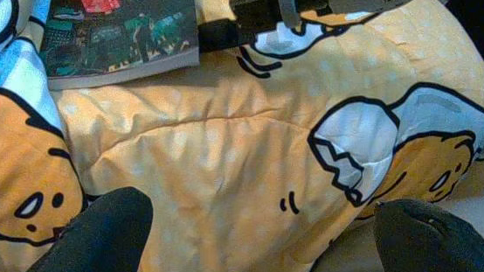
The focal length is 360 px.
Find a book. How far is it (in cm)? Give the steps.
Pixel: (116, 29)
Endpoints: (44, 31), (196, 19)
Size in the image = √((196 - 44)² + (31 - 19)²) = 152 px
Physical size ≈ 13.9 cm
Depth = focal length × physical size / size in the image = 360 × 13.9 / 152 = 32.9 cm
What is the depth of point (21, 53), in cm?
27.6
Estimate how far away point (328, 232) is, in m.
0.428
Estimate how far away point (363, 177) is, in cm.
38.5
